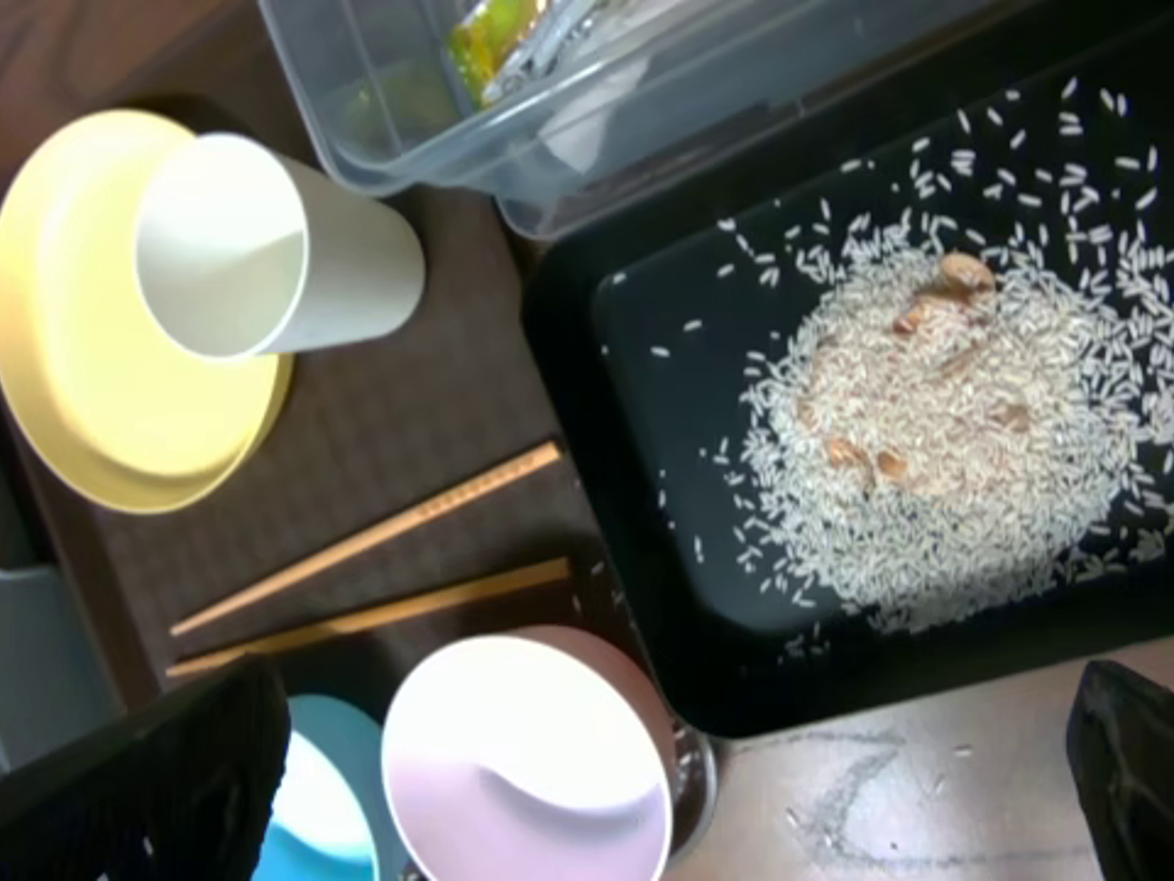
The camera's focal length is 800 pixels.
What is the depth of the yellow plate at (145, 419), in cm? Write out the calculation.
True span: about 18.1 cm
Edge pixels: (46, 142), (198, 497)
Span in pixels = sqrt((198 - 46)^2 + (497 - 142)^2) = 386 px
Depth = focal length * true span / span in pixels = 800 * 18.1 / 386 = 37.5 cm
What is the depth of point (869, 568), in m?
0.29
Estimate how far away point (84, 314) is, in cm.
39.4
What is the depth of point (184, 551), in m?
0.40
